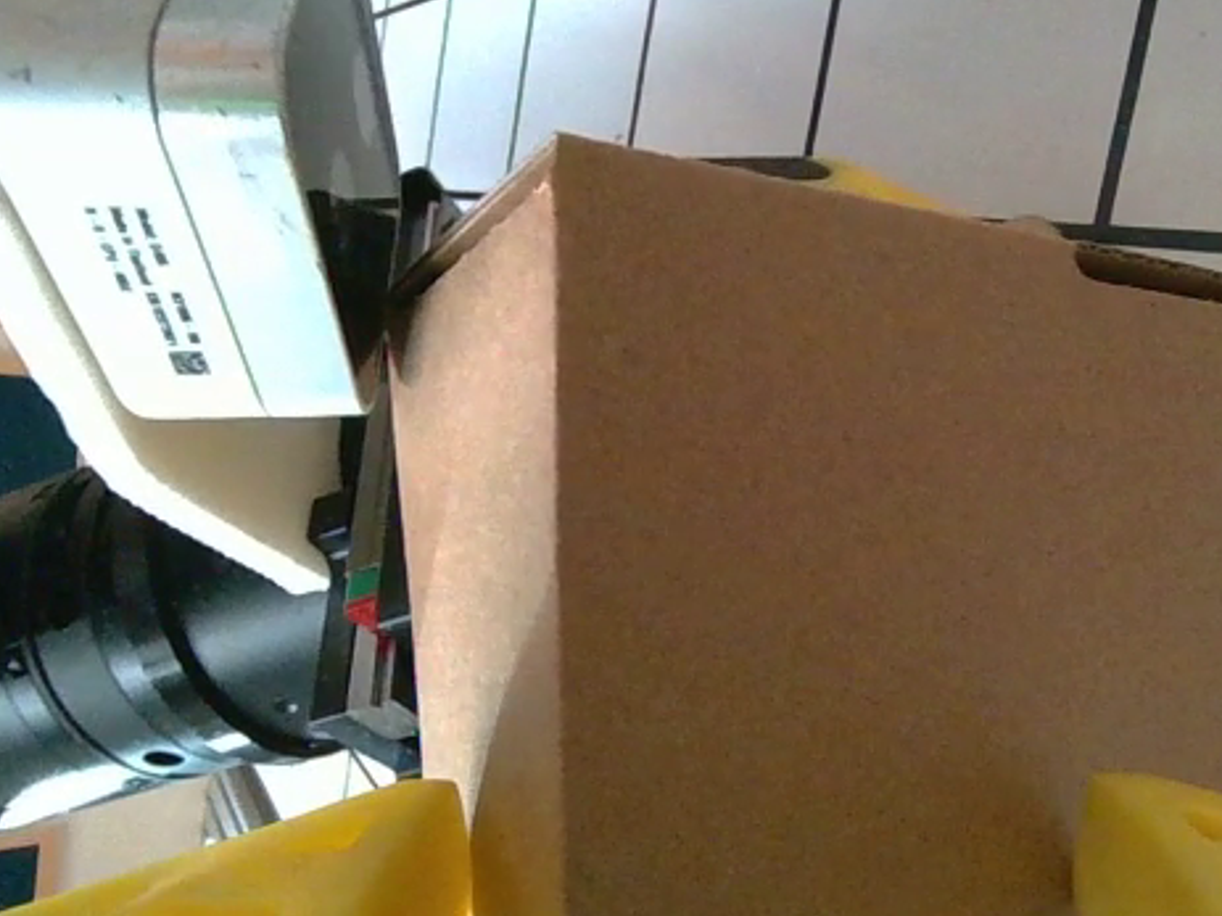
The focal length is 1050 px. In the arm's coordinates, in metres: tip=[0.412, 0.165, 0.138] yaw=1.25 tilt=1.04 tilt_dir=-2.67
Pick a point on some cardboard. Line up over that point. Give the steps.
Cardboard: at (840, 521)
Where the gripper would land: (771, 836)
Offset right in the image ≈ 0.016 m
Offset up in the image ≈ 0.027 m
Image right, in the arm's axes = (cos(yaw), sin(yaw)) = (cos(1.25), sin(1.25)) = (0.315, 0.949)
Image up, in the arm's axes = (-sin(yaw), cos(yaw)) = (-0.949, 0.315)
Move = offset right × image right + offset up × image up = 0.016 × (0.315, 0.949) + 0.027 × (-0.949, 0.315) = (-0.021, 0.024) m
Target = tip + move = (0.412, 0.165) + (-0.021, 0.024) = (0.391, 0.189) m
Length of the move = √((-0.021)² + 0.024²) = 0.032 m
Lined up before the move (within 0.02 m)? 0.032 ≥ 0.02, so no
